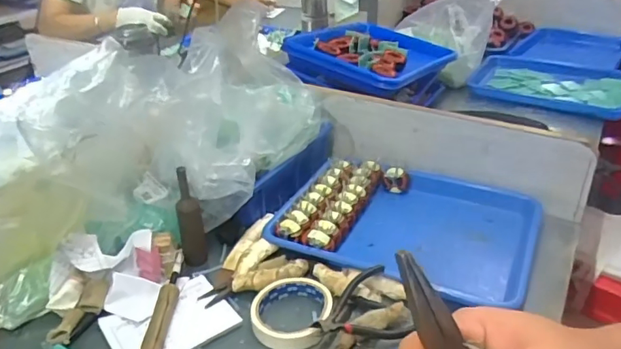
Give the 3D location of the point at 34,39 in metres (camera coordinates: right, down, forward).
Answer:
(-0.645, -0.316, 1.202)

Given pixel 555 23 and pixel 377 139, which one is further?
pixel 555 23

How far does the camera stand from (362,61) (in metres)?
0.92

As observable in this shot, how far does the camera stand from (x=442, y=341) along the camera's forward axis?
9.97 inches

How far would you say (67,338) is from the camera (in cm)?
55.4

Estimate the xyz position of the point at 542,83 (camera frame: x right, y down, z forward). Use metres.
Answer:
(0.550, -0.217, 1.220)

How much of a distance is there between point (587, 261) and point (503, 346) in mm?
893

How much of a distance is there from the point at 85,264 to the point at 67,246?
30 millimetres

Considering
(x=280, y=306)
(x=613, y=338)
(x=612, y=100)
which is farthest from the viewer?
(x=612, y=100)

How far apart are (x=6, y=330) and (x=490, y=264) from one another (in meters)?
0.58

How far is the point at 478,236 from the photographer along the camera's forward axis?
2.306ft

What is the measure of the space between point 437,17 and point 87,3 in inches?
39.60

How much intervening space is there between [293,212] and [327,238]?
0.07 m

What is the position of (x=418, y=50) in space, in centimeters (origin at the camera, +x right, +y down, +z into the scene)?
(23.4, -26.8, 110.9)

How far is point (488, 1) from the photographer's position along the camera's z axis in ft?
3.82

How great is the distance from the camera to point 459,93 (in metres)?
1.12

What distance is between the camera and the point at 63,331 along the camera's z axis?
55.3 cm

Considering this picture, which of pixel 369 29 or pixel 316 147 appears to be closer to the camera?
pixel 316 147

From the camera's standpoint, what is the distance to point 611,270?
101.3 centimetres

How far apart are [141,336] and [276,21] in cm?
133.8

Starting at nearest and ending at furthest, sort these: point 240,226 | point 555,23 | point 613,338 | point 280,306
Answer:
point 613,338 < point 280,306 < point 240,226 < point 555,23

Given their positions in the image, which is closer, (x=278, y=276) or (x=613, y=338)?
(x=613, y=338)

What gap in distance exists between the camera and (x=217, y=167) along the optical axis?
25.05 inches
